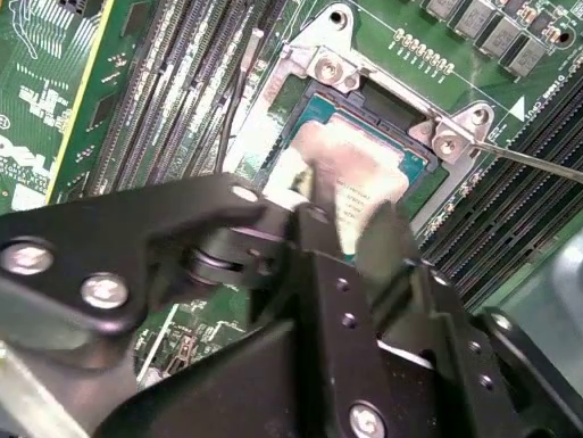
Need depth of the cpu at pixel x=334, y=166 from the camera.
15.4 cm

How far away from the viewer does the thin latch lever at pixel x=569, y=171 sit?
10.7 cm

The surface at x=410, y=59 closer than 30 cm to the lens?
Yes

What's the depth of the surface at x=440, y=173 in this frame?
16.0 cm

nearer the camera? the surface at x=509, y=418 or the surface at x=346, y=132
The surface at x=509, y=418

What's the range from the camera to the surface at x=465, y=375?
8.3 cm

